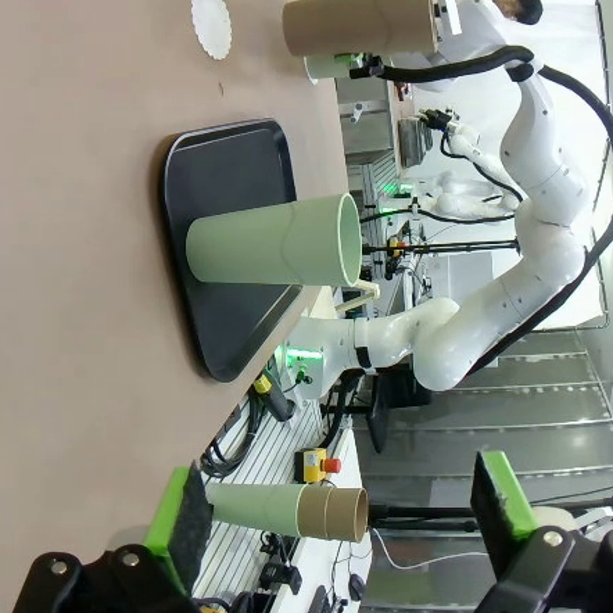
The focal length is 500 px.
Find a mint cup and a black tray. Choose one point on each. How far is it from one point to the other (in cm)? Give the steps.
Mint cup: at (305, 243), depth ~ 41.7 cm
Black tray: at (222, 169), depth ~ 55.7 cm
Offset in the image plane ~ 14.9 cm
Depth offset = 55.7 - 41.7 = 14.0 cm
Total distance = sqrt(offset in the image plane**2 + depth offset**2) = sqrt(14.9**2 + 14.0**2) = 20.4 cm
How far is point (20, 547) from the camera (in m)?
0.241
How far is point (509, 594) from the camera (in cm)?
8.4
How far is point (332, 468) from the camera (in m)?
1.077
